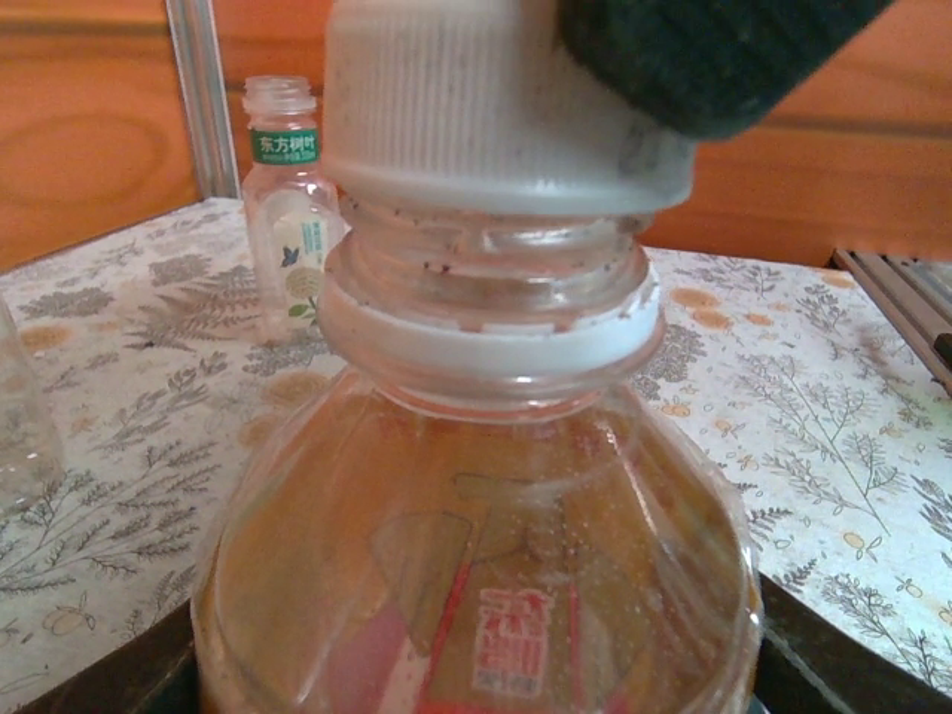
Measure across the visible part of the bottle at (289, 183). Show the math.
Real size ≈ 15.0 cm
Opposite edges: (277, 77), (307, 326)
Size in pixels = √((307 - 277)² + (326 - 77)²) = 251 px
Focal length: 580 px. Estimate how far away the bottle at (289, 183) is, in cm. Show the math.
Distance from the camera = focal length × real size / size in pixels = 580 × 15.0 / 251 = 34.7 cm
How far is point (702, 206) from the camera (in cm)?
60.7
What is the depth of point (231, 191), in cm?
73.7
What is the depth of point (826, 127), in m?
0.55
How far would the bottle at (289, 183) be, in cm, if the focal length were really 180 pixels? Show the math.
Distance from the camera = focal length × real size / size in pixels = 180 × 15.0 / 251 = 10.8 cm
